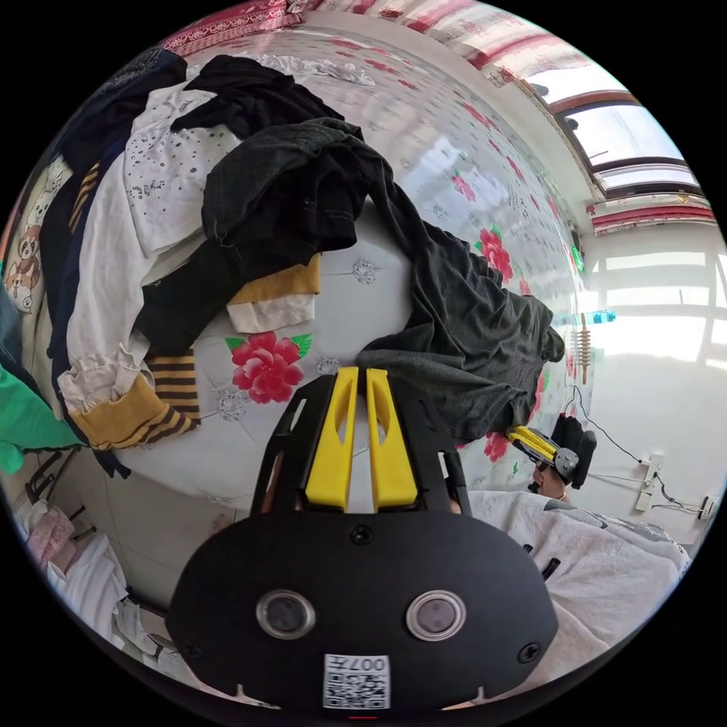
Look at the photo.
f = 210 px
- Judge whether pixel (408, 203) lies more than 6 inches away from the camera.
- yep
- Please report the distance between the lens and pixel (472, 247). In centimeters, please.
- ~36.9 centimeters
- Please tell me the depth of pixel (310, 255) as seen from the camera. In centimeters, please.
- ~19.1 centimeters
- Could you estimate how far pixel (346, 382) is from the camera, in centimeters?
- ~10.9 centimeters
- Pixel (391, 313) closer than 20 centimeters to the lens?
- nope
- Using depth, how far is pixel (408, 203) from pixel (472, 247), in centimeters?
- ~19.8 centimeters
